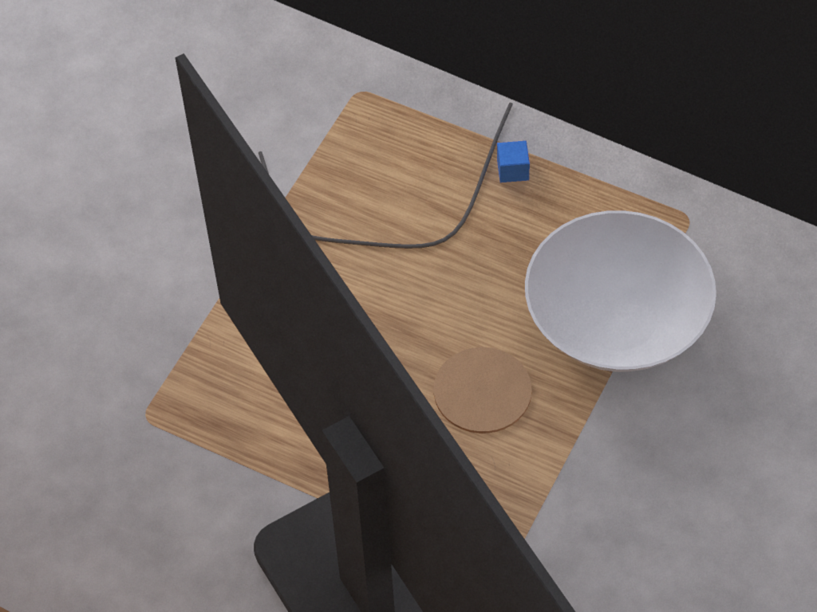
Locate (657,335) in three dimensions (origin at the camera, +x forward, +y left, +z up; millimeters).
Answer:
(2018, -240, -29)

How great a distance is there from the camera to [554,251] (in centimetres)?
203.2

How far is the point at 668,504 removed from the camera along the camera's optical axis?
6.314 ft

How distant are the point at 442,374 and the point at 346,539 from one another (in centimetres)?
28.1

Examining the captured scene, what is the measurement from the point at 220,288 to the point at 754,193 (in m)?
0.958

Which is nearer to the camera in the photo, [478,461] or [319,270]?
[319,270]

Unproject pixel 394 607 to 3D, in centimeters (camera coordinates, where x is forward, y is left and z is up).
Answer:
(186.4, 1.2, -26.9)

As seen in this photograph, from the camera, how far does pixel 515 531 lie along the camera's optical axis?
1403mm

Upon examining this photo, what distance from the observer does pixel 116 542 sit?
191.8 centimetres

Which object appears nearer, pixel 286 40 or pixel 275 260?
pixel 275 260

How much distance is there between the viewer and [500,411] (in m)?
1.978

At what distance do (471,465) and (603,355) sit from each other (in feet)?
1.959

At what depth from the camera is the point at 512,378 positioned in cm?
199.7

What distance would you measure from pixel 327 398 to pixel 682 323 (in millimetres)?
450

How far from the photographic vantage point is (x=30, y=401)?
2.003 m

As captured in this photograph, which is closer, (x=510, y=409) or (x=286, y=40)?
(x=510, y=409)

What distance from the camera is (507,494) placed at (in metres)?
1.934
